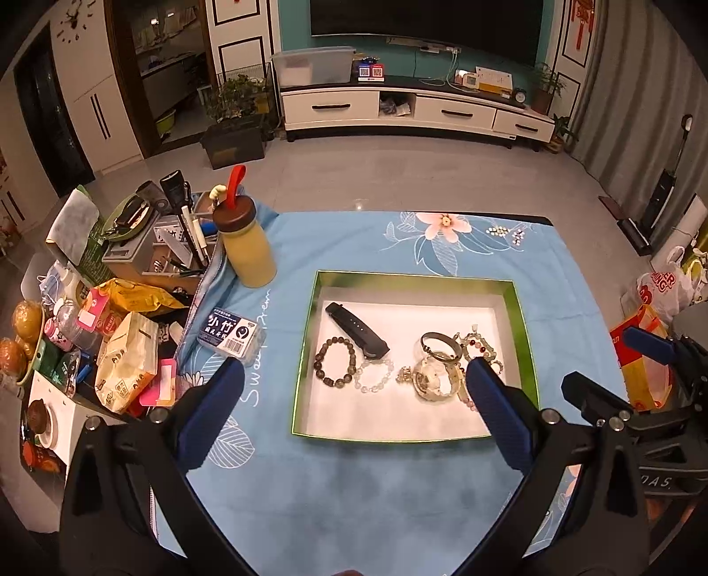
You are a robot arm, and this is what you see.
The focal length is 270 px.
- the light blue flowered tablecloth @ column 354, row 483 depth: 0.8 ft
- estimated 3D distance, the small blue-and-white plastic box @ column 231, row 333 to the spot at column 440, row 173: 4.8 ft
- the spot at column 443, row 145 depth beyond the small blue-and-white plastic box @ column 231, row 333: 4.3 ft
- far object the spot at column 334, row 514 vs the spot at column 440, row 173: the spot at column 440, row 173
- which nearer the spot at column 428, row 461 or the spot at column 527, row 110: the spot at column 428, row 461
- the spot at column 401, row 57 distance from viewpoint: 4.6 ft
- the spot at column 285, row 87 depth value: 4.3 ft
